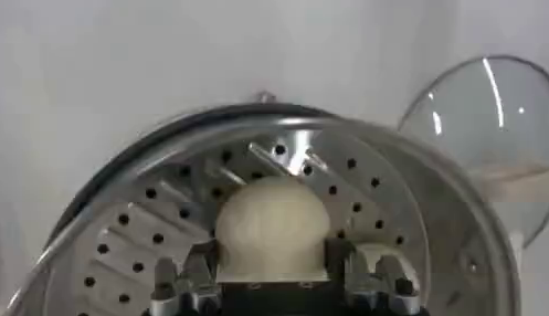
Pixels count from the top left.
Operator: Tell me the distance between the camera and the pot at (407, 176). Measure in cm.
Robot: 26.4 cm
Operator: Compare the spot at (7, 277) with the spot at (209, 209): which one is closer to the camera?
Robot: The spot at (209, 209)
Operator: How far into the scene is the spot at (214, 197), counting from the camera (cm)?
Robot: 22.9 cm
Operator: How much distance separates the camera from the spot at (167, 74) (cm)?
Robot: 34.6 cm
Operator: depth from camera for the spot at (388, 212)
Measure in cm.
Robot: 27.3 cm
